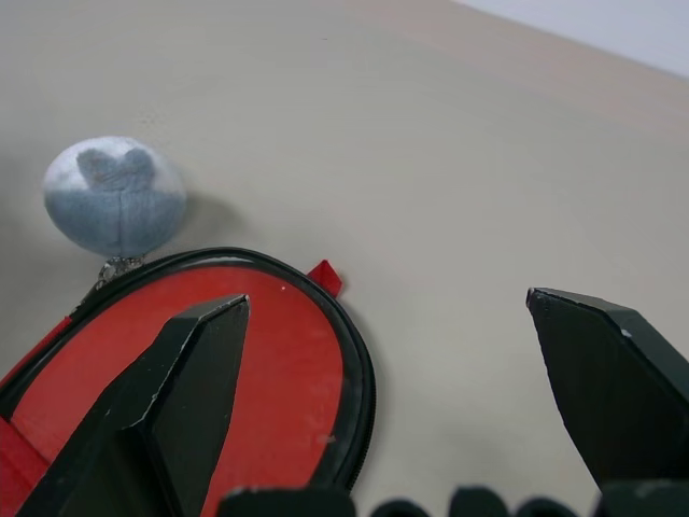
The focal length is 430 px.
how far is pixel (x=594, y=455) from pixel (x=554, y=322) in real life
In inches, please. ~1.0 in.
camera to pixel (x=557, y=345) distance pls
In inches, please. ~3.5 in.
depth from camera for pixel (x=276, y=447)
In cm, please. ~20.2 cm.
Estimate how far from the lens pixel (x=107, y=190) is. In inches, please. ~9.9 in.
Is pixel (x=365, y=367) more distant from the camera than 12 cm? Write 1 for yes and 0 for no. 1
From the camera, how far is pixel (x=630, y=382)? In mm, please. ~68 mm.
